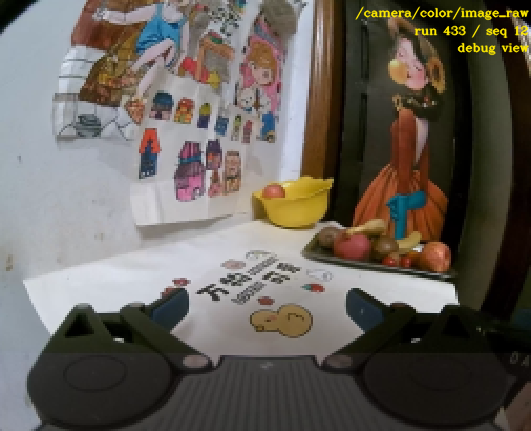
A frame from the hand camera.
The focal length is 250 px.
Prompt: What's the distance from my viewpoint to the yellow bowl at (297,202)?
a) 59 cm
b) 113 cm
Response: a)

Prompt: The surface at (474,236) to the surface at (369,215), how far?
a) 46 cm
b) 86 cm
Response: b)

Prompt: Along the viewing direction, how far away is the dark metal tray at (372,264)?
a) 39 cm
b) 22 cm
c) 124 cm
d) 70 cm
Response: a)

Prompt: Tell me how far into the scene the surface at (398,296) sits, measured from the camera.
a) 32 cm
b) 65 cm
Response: a)

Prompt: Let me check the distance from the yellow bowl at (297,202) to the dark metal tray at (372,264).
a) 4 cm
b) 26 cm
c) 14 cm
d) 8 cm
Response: b)

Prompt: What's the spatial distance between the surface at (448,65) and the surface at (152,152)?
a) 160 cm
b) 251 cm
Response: a)

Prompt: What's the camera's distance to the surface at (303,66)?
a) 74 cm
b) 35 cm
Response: a)

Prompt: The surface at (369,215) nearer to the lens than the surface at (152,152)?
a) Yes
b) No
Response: b)

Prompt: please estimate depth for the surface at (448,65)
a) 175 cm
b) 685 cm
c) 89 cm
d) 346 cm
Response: c)

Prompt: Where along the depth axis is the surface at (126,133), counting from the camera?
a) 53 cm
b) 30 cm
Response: b)

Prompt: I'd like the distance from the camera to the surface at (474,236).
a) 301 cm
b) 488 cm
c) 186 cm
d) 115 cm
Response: d)

